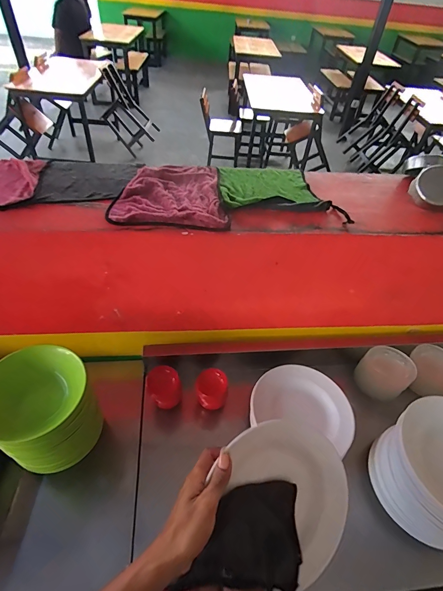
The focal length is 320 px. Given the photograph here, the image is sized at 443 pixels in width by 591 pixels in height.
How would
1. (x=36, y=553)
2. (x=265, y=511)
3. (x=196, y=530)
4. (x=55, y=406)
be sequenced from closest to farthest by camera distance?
(x=196, y=530), (x=265, y=511), (x=55, y=406), (x=36, y=553)

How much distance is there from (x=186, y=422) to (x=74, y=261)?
487mm

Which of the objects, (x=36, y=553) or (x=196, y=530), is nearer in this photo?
(x=196, y=530)

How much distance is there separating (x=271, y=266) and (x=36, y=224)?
46.3 cm

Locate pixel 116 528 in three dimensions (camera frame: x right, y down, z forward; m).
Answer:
(-0.229, 0.508, 0.705)

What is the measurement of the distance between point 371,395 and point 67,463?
0.728 m

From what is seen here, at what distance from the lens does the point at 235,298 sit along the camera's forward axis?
2.589ft

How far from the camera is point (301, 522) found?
456 mm

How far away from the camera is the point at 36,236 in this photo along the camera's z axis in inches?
23.04

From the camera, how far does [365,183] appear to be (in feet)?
2.782

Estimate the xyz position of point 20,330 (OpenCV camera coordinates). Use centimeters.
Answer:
(-48.2, 8.4, 77.5)

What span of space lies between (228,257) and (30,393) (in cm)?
44.8

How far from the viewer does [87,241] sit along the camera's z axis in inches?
23.42

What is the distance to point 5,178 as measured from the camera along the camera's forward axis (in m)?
0.702

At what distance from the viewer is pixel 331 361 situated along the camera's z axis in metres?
0.922

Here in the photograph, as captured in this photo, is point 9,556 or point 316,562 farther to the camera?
point 9,556

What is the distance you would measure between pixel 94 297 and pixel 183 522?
1.627ft

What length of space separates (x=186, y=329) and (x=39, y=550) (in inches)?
21.26

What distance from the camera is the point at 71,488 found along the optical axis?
0.698 meters

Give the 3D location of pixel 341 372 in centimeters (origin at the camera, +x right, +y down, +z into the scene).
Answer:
(34.2, 21.9, 92.1)

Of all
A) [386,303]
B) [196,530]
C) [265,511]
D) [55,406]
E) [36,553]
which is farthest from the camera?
[386,303]

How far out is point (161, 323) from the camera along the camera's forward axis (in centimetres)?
81.0

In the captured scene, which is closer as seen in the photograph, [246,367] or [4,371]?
[4,371]
